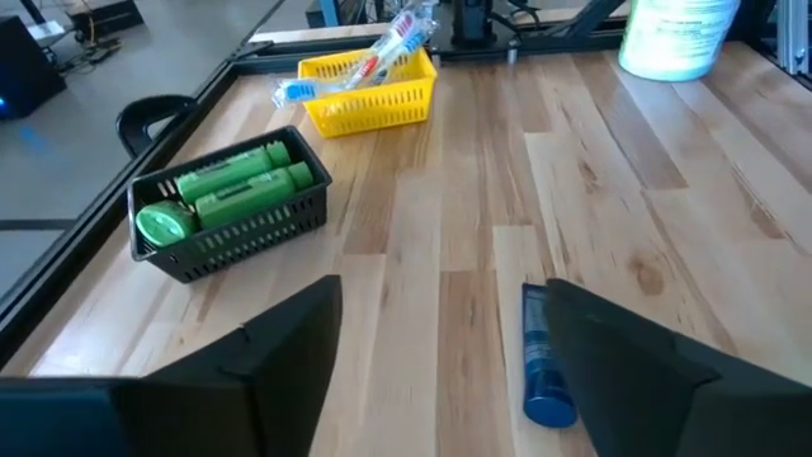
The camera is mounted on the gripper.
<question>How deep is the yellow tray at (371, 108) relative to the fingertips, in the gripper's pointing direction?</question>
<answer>37.7 centimeters.</answer>
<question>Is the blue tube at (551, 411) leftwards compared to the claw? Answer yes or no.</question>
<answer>No.</answer>
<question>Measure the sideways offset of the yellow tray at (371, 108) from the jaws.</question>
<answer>Left by 5.3 centimeters.</answer>
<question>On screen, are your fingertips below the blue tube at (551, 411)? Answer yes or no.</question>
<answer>No.</answer>
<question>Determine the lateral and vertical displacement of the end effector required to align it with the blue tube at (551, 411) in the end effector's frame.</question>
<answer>Right by 6.7 centimeters, down by 11.2 centimeters.</answer>
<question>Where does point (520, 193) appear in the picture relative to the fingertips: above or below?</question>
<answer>Above.</answer>
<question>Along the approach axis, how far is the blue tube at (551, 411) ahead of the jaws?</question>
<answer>7.9 centimeters.</answer>
